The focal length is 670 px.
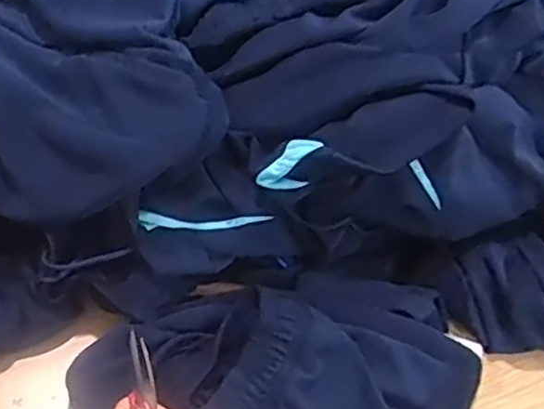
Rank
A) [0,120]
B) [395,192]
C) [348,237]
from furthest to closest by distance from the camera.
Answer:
1. [348,237]
2. [395,192]
3. [0,120]

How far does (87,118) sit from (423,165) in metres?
0.26

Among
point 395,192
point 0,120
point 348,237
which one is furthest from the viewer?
point 348,237

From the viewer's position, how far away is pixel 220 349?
0.51 meters

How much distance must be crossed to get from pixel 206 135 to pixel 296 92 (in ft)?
0.28

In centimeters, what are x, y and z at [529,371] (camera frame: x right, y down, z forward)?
(20.9, 14.0, 60.2)

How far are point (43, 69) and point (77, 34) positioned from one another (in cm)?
3.8

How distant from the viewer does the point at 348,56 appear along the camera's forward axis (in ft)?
1.76

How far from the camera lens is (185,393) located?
48.7 centimetres

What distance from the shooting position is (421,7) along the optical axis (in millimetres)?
548

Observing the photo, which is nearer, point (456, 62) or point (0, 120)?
point (0, 120)

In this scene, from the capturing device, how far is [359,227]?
609mm

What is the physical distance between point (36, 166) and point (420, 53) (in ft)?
1.01

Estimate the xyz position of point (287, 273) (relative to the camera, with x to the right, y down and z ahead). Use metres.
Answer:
(0.011, 0.061, 0.597)

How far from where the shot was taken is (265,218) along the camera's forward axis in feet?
1.92

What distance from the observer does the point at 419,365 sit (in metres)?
0.56

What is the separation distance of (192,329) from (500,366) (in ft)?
0.87

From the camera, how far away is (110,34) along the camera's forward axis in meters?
0.51

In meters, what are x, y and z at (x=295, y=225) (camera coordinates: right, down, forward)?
(0.018, 0.018, 0.589)

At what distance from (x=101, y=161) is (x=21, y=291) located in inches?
5.22

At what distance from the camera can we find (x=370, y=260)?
0.60 m

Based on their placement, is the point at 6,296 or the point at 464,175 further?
the point at 464,175

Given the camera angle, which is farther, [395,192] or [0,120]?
[395,192]
